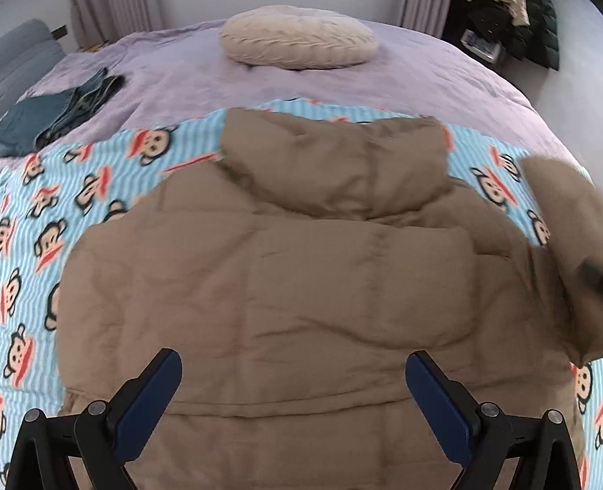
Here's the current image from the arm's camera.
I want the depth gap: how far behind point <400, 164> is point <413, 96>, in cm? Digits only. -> 20.2
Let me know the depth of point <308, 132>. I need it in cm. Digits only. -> 24.4
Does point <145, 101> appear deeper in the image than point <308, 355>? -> yes
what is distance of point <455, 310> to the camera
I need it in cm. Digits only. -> 19.2
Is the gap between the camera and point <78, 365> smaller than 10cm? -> no
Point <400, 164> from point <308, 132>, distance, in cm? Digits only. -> 9.2
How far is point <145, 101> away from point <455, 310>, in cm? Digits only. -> 61.3
